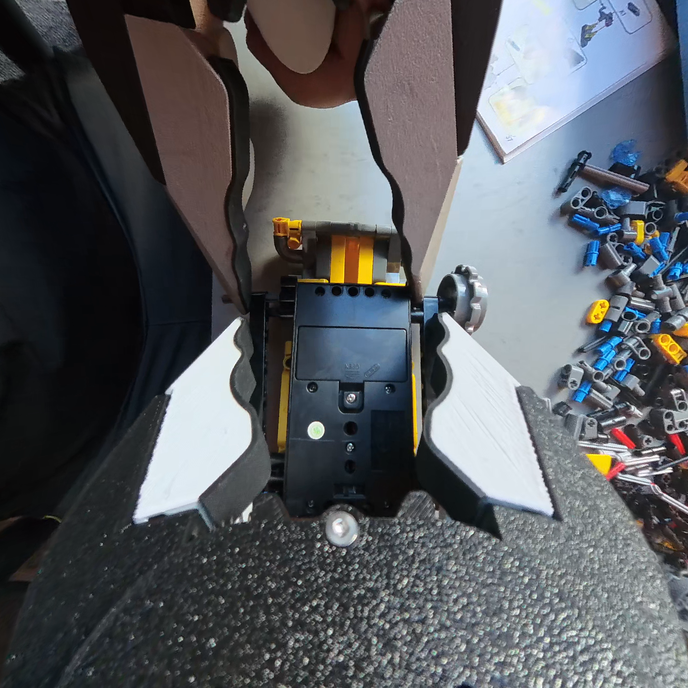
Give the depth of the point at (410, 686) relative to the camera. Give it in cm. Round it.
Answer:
Approximately 4 centimeters
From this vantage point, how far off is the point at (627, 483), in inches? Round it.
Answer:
Approximately 8 inches
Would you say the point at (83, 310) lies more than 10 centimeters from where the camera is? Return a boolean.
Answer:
True
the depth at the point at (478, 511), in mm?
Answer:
Approximately 62 millimeters
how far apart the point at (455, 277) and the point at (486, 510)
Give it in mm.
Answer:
Approximately 111 millimeters
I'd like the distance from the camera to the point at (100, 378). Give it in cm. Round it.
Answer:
Approximately 24 centimeters
